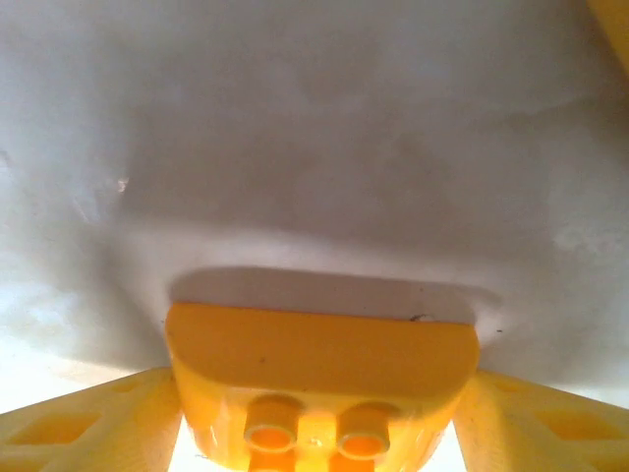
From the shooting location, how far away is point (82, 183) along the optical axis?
0.214 feet

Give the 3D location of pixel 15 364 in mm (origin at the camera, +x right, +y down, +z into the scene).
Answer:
(-76, 31, 97)

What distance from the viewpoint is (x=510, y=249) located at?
0.07 metres

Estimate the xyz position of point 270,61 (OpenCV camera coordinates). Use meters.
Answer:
(-0.006, -0.024, 0.053)

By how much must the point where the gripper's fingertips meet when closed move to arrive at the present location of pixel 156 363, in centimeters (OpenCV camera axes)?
(-3.9, -0.5, 0.0)

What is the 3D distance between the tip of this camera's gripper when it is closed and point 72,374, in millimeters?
63

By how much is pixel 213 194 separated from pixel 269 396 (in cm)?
3.7

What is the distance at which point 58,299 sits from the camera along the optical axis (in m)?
0.08

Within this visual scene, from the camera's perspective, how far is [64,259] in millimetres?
75

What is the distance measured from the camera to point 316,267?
7.4 cm

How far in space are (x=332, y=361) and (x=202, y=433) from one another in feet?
0.11

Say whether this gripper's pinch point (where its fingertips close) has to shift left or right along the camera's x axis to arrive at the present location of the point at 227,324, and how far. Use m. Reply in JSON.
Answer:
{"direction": "left", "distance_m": 0.018}

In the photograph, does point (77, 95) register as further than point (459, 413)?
No

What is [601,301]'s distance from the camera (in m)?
0.07

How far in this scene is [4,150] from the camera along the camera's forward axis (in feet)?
0.20

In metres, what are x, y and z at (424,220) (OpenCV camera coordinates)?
(0.019, -0.003, 0.066)

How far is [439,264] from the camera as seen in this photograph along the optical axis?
7.2 cm

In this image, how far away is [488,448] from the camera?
0.08 metres

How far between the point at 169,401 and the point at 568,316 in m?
0.09

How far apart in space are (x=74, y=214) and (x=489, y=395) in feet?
0.28

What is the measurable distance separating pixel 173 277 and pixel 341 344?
0.117 ft

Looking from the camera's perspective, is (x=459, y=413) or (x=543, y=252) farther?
(x=459, y=413)

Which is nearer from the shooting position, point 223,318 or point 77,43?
point 77,43

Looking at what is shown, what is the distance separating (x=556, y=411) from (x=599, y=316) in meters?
0.02
